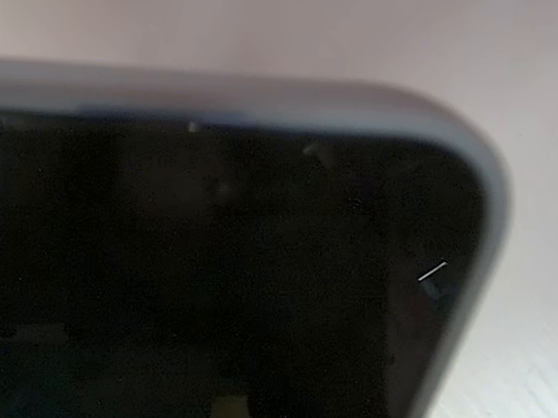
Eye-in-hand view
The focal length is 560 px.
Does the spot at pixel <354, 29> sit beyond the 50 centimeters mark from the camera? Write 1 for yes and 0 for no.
0
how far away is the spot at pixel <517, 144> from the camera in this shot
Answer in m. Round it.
0.22 meters.
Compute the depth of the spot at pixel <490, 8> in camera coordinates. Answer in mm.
225 millimeters.
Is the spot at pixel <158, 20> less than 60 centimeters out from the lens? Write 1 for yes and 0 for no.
1
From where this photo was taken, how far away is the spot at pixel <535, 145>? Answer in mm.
224 millimeters.
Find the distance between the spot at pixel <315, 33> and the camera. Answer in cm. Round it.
23 centimeters.
